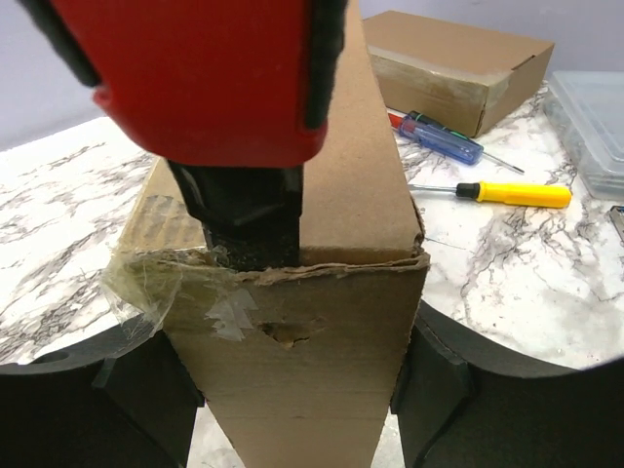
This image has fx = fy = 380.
Would the blue screwdriver at pixel [416, 127] appear on the right or left if this photo were shown mirrored? left
If grasping right here misses the yellow-handled screwdriver at pixel [510, 194], was the gripper too far to the left or right in the camera view? left
Suppose a sheet of paper hides the photo's right half. Would most of the box at pixel [462, 75] be hidden? yes
As a shutter curtain closes across the frame starting from the left, which is hidden last, the yellow-handled screwdriver at pixel [510, 194] or the blue screwdriver at pixel [416, 127]? the yellow-handled screwdriver
